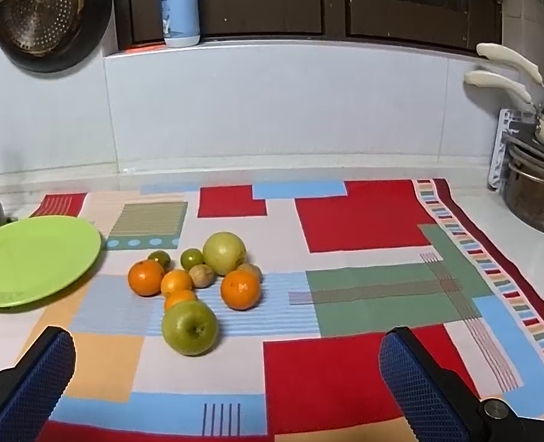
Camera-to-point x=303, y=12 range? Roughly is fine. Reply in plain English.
The camera is 58 cm from point x=303, y=12.

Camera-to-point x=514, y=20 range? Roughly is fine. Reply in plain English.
The camera is 55 cm from point x=514, y=20.

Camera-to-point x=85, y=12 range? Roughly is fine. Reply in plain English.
The camera is 44 cm from point x=85, y=12.

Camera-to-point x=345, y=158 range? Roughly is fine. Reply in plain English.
The camera is 63 cm from point x=345, y=158.

